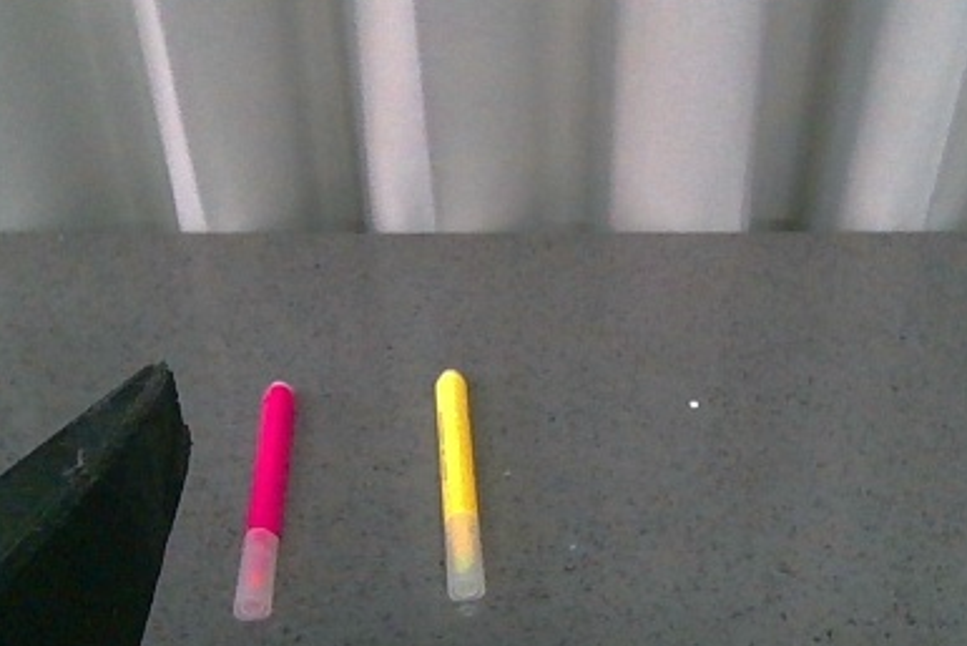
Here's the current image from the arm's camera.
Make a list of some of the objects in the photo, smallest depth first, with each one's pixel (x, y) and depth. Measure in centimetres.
- yellow marker: [463, 556], 43.4 cm
- pink marker: [264, 514], 45.0 cm

